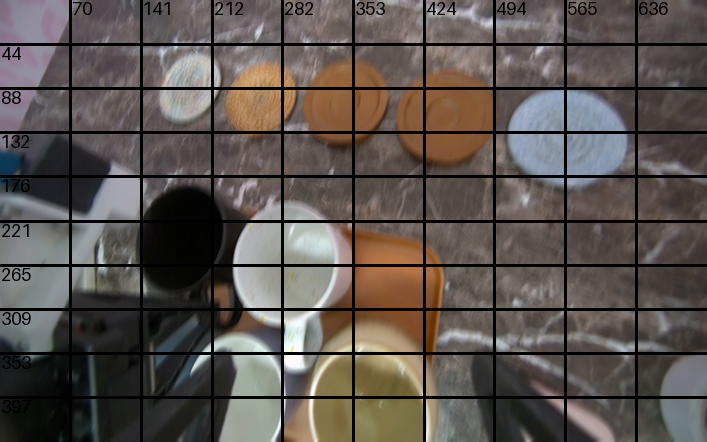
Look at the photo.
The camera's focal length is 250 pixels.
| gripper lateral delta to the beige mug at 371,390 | Right by 2.1 centimetres. |
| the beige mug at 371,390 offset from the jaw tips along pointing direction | 8.3 centimetres. |
